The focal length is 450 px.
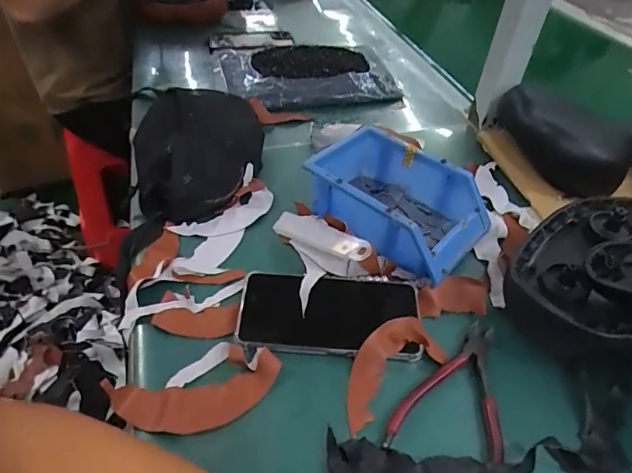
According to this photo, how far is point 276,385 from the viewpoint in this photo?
373mm

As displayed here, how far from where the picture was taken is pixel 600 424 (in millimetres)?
360

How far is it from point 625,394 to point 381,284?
22.3 centimetres

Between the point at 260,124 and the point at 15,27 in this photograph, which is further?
the point at 15,27

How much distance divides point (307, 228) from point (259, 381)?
17.4 centimetres

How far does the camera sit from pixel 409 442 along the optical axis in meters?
0.341

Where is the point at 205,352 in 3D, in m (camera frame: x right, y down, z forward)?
(-0.095, 0.101, 0.388)

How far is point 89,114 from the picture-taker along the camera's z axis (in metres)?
0.947

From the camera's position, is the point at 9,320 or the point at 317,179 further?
the point at 9,320

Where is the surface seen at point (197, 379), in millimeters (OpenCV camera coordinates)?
(-99, 119, 372)

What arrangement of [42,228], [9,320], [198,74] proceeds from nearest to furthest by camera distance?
1. [198,74]
2. [9,320]
3. [42,228]

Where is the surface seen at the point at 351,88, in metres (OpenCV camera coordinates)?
(0.059, -0.248, 0.751)

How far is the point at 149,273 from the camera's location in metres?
0.453

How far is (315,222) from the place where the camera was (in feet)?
1.594

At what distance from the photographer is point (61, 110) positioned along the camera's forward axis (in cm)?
97.8

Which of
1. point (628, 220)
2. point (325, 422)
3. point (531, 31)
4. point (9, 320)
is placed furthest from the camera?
point (9, 320)

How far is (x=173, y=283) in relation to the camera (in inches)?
17.23

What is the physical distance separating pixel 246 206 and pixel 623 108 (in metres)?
0.926

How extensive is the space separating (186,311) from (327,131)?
343 millimetres

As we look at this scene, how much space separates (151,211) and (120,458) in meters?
0.320

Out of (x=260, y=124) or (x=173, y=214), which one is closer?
(x=173, y=214)

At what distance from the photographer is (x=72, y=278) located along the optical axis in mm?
1321

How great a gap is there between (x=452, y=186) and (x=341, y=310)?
0.643 ft
